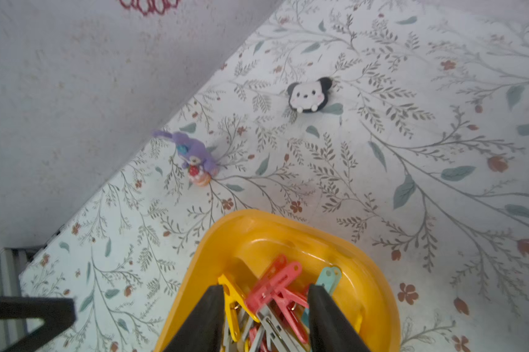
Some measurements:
* **claw alignment to the panda toy at (309, 94):** Right 2.2 inches, up 2.5 inches
* **fingertips to the panda toy at (309, 94) along approach axis:** 8.9 inches
